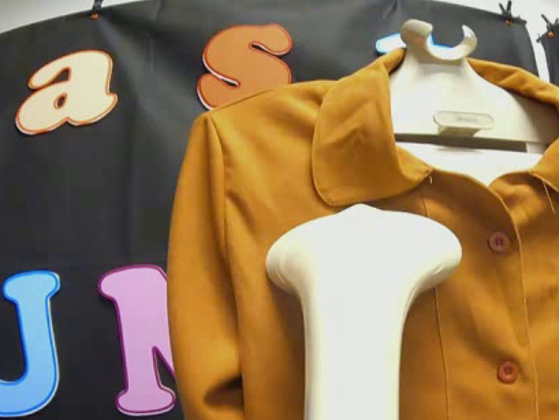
The real-world distance between the spot at column 289, row 86 and the orange-brown buttoned jacket at column 536, row 334 is approximately 29 cm.
The real-world distance between the spot at column 28, row 267 and the white garment steamer at column 351, row 387 is approximately 86 cm.
The real-world distance between the spot at column 469, row 372 and the spot at column 74, row 73 is approximately 102 cm.
